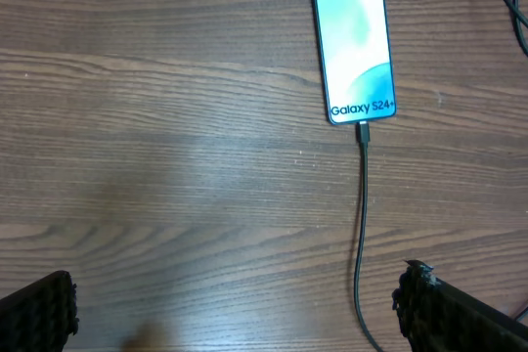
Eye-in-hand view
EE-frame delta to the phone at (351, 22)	Right by 12.7 cm, then up by 7.1 cm, then forward by 29.0 cm.
